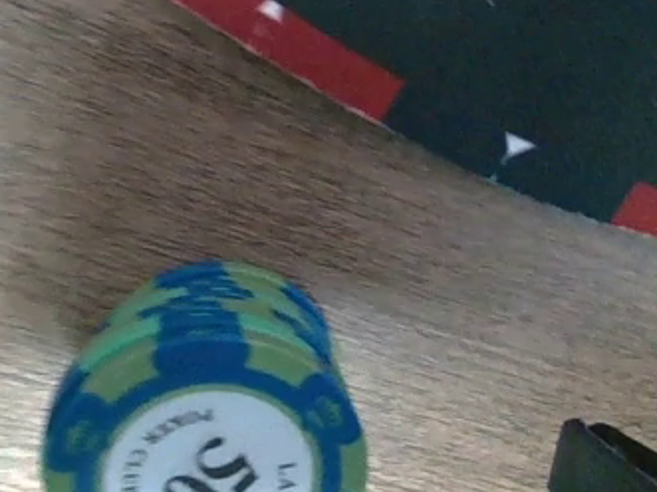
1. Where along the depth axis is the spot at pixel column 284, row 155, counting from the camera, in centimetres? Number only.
11.5
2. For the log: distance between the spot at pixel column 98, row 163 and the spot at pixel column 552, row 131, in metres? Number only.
0.068
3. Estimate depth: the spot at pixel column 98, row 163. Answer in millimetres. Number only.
109
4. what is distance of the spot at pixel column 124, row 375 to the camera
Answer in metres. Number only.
0.089
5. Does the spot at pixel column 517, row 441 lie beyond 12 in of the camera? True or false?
false
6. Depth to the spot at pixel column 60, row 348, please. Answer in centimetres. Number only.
11.8
